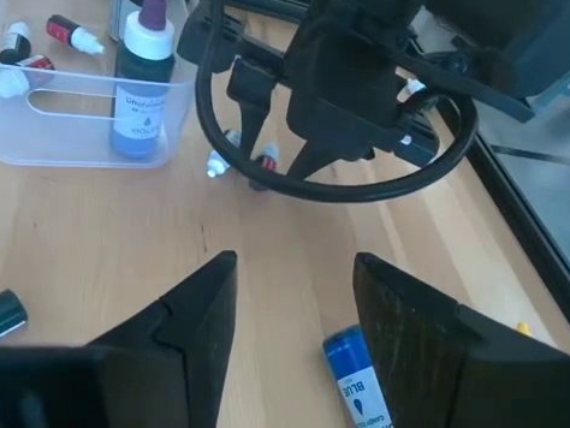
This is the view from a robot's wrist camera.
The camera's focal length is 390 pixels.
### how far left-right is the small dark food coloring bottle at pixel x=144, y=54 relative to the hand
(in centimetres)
left by 7.8 centimetres

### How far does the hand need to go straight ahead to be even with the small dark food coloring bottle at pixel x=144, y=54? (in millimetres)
roughly 141 millimetres

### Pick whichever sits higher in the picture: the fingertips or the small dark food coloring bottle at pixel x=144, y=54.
the small dark food coloring bottle at pixel x=144, y=54

